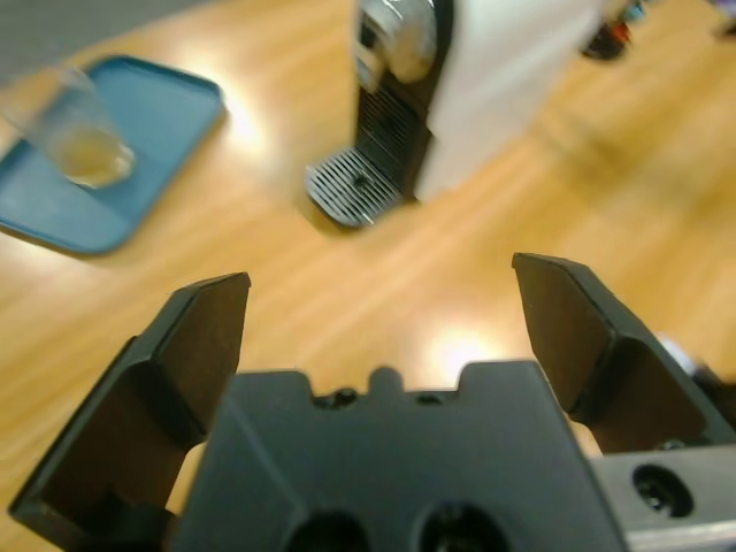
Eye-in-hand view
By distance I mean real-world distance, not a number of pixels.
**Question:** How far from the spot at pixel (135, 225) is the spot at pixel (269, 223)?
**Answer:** about 0.123 m

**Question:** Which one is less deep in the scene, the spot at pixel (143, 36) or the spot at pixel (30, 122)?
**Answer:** the spot at pixel (30, 122)

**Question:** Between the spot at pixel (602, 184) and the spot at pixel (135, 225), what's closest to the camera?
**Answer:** the spot at pixel (135, 225)

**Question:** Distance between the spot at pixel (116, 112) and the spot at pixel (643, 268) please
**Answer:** about 0.606 m

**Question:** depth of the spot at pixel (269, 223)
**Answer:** about 0.344 m

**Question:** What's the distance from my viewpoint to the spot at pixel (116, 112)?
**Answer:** about 0.367 m

